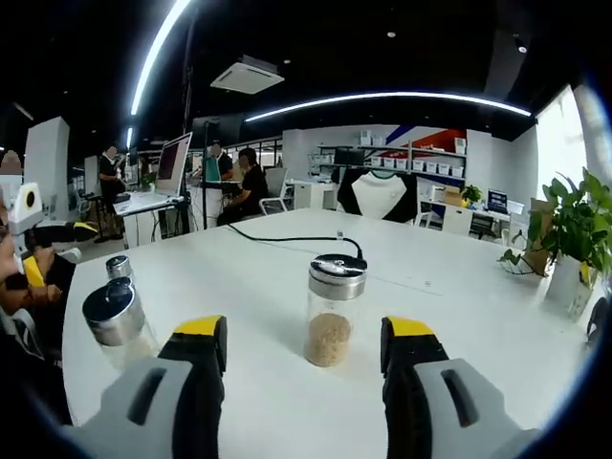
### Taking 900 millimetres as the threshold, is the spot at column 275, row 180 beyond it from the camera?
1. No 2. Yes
2

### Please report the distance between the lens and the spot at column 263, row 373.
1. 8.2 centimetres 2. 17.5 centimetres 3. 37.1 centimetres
2

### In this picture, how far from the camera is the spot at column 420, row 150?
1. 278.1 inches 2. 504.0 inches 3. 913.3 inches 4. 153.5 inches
4

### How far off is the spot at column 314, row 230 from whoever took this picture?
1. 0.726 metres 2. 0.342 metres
1

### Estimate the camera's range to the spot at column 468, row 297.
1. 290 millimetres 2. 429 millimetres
1

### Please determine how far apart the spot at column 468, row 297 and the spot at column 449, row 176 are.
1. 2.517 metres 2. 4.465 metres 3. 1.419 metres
2

